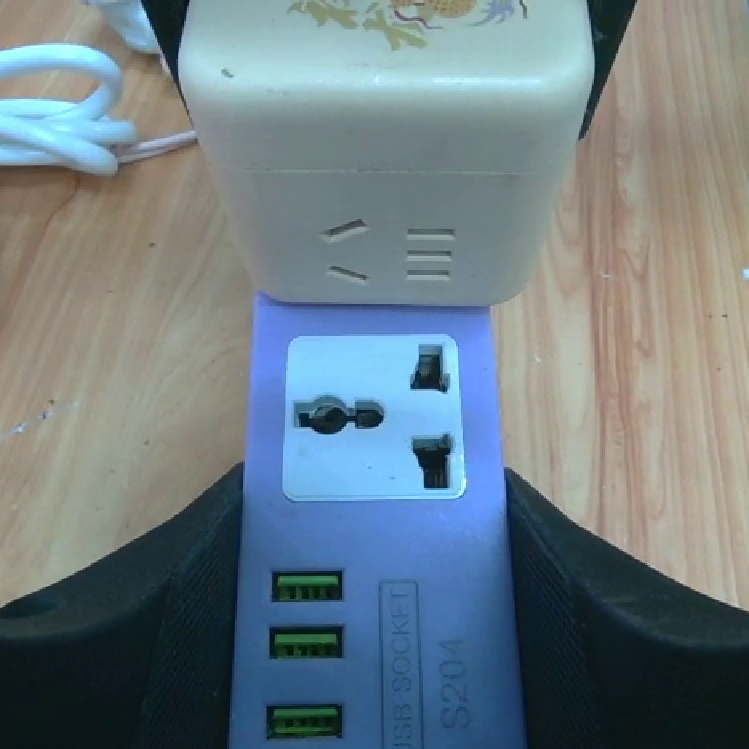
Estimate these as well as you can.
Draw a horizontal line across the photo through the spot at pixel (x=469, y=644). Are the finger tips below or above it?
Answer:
In the photo, the finger tips are above the spot at pixel (x=469, y=644).
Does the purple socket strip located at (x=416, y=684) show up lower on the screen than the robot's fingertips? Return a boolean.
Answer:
True.
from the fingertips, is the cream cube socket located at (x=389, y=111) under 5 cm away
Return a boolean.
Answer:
false
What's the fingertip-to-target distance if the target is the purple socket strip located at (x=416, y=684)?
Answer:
The purple socket strip located at (x=416, y=684) is 0.046 m away.
